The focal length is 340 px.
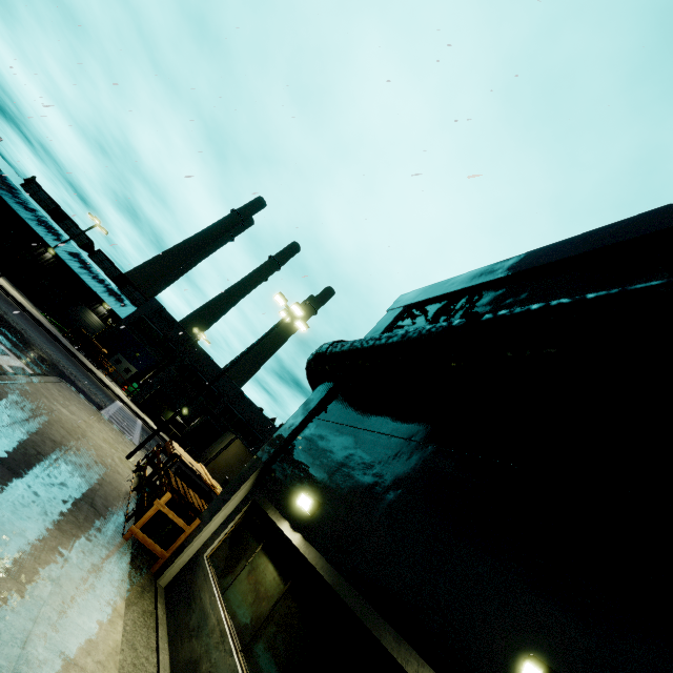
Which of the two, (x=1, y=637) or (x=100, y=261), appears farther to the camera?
(x=100, y=261)

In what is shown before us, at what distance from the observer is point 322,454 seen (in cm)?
763

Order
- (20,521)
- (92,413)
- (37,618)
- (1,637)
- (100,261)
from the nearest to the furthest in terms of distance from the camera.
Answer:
(1,637), (37,618), (20,521), (92,413), (100,261)

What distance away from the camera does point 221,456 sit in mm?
20000

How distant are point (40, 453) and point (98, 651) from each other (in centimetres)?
520

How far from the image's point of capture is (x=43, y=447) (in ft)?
26.7

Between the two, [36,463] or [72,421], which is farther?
[72,421]

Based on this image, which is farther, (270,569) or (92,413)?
(92,413)

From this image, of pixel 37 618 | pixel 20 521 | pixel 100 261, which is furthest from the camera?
pixel 100 261

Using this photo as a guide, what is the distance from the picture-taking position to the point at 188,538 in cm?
806

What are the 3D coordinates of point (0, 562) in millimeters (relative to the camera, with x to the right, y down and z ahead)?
(-4236, 2844, 4242)

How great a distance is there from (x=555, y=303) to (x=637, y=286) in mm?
817

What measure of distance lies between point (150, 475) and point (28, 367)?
27.2 ft

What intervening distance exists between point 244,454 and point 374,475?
16757 millimetres

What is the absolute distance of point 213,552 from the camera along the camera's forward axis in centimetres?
749

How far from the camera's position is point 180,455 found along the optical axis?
12023 millimetres

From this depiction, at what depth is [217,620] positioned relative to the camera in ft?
18.1

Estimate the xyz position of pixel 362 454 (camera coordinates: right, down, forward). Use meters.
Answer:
(0.51, 2.33, 6.64)

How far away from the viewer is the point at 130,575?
687 cm

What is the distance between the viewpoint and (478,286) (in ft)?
29.9

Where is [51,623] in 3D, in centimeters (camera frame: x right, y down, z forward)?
(-348, 349, 410)

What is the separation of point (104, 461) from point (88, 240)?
2041 inches

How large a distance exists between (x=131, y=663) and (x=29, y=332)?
24.4 m
